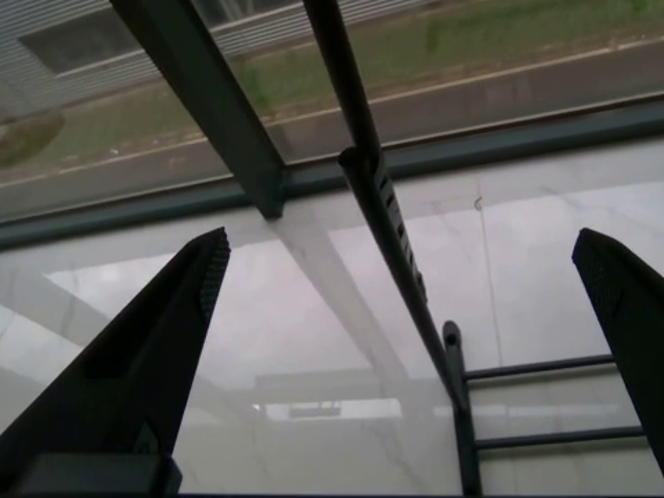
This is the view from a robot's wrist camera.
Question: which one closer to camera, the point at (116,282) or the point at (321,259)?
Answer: The point at (321,259).

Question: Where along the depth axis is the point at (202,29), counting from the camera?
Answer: ~1.08 metres.

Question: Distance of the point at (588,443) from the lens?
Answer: ~0.80 metres.

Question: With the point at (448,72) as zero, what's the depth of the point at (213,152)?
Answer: ~0.28 metres.

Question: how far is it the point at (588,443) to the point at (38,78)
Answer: ~1.58 metres.

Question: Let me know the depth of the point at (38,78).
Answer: ~1.25 metres.

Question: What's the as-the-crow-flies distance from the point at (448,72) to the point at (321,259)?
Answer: ~0.59 metres.

